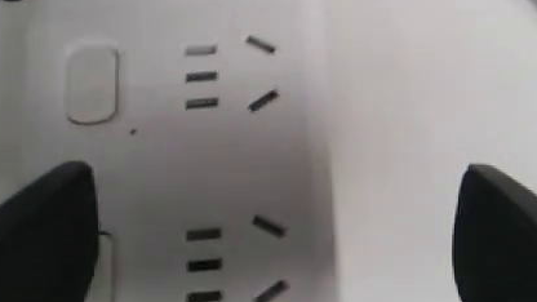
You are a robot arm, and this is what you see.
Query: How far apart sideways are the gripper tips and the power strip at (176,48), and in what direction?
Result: About 2.3 cm to the left.
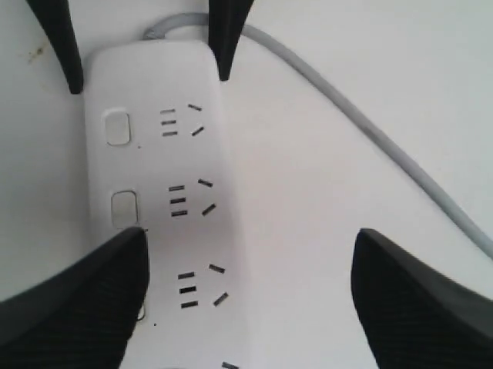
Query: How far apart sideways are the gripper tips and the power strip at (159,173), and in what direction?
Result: About 4.4 cm to the left.
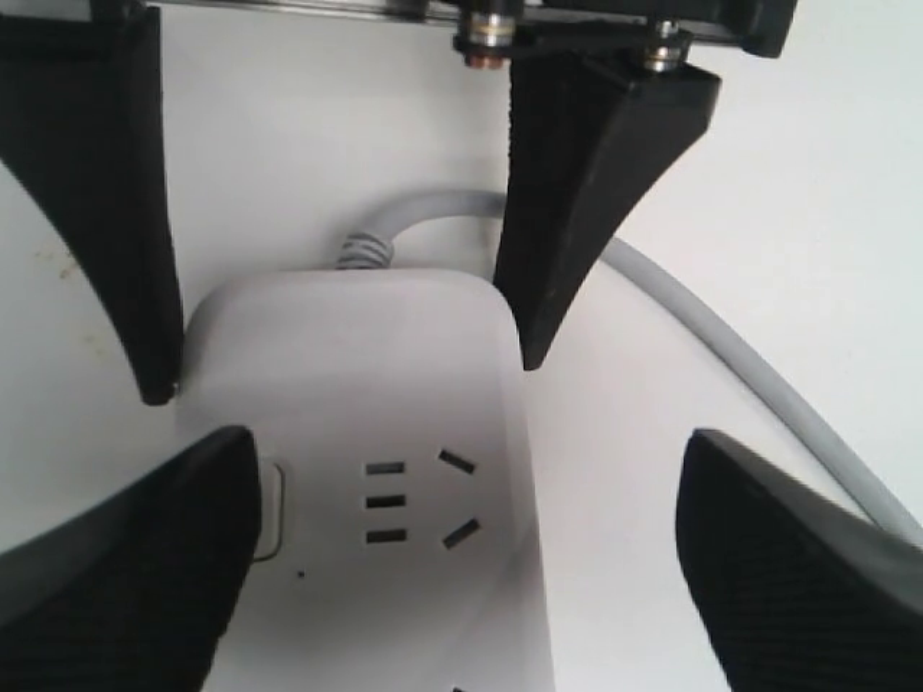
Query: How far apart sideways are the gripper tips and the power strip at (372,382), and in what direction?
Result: About 1.9 cm to the left.
